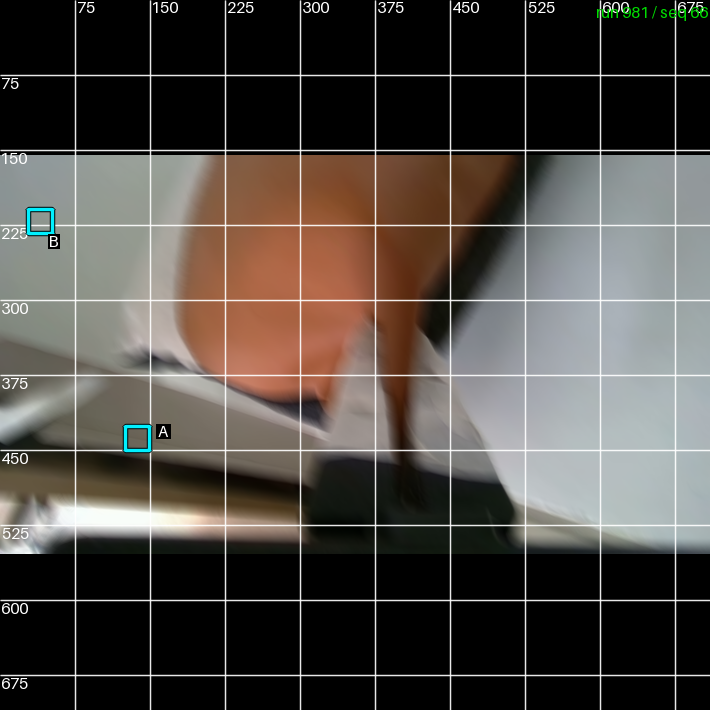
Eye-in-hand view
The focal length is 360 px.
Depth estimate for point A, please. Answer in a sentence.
That's 55.2 cm.

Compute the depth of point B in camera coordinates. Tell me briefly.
Roughly 44.5 cm from the viewpoint.

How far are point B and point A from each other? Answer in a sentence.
They're about 31.7 cm apart.

